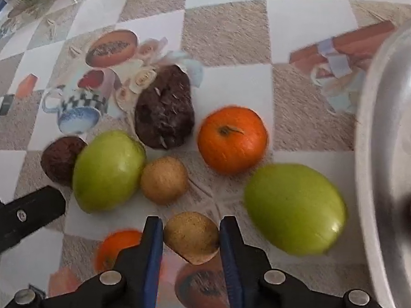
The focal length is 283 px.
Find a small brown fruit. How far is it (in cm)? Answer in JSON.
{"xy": [191, 235], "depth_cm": 12.4}
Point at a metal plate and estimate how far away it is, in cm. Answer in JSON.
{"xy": [395, 93], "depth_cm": 12.5}
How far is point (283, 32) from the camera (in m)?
0.182
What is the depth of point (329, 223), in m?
0.105
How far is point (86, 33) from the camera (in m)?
0.255
